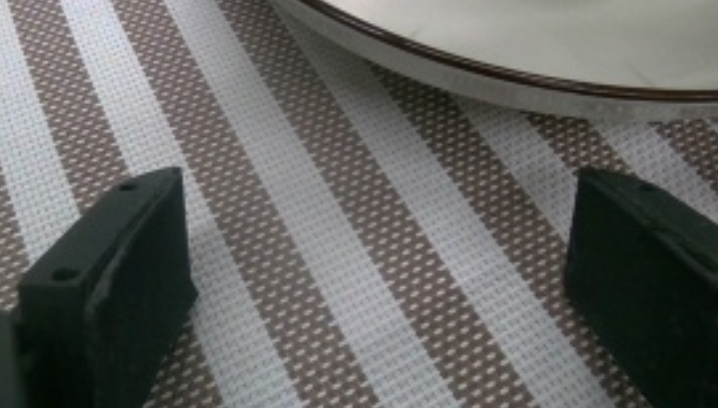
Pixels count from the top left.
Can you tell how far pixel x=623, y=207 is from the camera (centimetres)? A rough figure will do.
8 cm
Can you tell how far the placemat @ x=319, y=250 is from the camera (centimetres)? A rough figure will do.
11 cm
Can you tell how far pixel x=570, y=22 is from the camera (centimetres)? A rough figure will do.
14 cm
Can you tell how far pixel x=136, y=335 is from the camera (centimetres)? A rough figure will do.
7 cm
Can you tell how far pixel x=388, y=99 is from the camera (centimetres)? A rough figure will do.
13 cm
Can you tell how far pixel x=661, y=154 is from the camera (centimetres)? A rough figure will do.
12 cm
